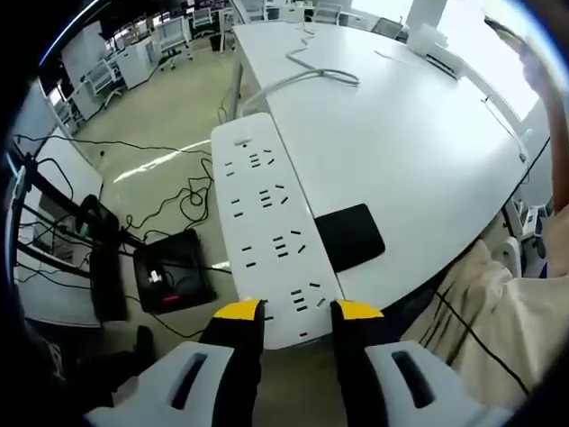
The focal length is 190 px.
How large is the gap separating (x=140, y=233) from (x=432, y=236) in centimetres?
129.4

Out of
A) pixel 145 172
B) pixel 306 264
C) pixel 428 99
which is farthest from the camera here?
pixel 145 172

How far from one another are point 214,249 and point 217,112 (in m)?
1.13

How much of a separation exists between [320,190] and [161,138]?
160.9cm

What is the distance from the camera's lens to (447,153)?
21.5 cm

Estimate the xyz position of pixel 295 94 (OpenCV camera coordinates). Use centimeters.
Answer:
(1.5, -18.0, 24.5)

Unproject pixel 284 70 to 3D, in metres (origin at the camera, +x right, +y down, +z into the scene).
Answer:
(-0.003, -0.270, 0.284)

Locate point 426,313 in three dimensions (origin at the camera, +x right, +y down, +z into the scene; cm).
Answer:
(22.0, 16.0, 20.3)

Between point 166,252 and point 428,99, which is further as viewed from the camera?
point 166,252

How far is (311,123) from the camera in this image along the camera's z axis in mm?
215

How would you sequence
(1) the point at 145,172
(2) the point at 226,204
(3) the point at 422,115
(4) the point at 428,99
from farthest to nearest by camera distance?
(1) the point at 145,172
(4) the point at 428,99
(3) the point at 422,115
(2) the point at 226,204

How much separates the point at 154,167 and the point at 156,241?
627 millimetres

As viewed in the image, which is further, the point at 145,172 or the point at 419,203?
the point at 145,172

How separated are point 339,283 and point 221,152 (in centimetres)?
16.7

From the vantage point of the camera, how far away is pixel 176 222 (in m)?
0.95

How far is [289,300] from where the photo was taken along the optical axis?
0.411ft

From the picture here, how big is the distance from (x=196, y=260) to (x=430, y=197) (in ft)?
2.99

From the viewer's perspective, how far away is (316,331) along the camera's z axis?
115 mm

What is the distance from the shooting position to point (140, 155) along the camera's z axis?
3.816 feet

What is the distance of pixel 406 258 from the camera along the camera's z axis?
5.88 inches

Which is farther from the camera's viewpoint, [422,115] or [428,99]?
[428,99]

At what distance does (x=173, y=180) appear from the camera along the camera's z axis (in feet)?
3.46

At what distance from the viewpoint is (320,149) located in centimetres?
19.7
